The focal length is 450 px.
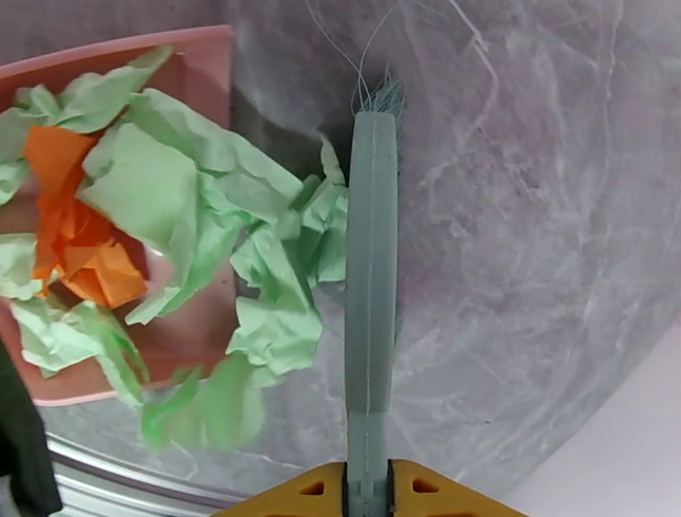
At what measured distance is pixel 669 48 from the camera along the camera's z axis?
188 millimetres

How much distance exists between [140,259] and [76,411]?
115 mm

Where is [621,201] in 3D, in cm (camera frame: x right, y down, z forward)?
(17.6, -3.6, 23.7)

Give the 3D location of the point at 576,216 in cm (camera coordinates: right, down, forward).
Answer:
(13.6, -2.4, 23.0)

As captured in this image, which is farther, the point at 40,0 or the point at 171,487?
the point at 171,487

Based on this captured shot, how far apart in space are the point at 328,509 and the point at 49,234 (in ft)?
0.392

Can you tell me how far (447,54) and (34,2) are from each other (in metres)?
0.162

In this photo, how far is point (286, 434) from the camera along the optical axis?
249mm

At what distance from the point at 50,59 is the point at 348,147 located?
4.74 inches

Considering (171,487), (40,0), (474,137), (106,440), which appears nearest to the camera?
(40,0)

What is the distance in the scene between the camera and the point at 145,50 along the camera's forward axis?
124mm

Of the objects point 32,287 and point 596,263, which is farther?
point 596,263

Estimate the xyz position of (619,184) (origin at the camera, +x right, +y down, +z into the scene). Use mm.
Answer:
(168, -45, 229)

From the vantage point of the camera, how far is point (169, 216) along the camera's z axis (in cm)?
13.5

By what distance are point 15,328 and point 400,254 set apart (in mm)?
185

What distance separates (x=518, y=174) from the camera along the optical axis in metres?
0.202

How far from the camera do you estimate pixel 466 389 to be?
0.279m

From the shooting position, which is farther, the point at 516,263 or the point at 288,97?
the point at 516,263

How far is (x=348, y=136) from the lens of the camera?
0.169 meters

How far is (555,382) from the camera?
1.048ft

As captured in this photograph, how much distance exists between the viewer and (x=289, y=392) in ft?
0.757

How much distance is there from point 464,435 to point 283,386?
0.165 m

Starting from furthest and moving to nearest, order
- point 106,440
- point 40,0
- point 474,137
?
point 106,440
point 474,137
point 40,0
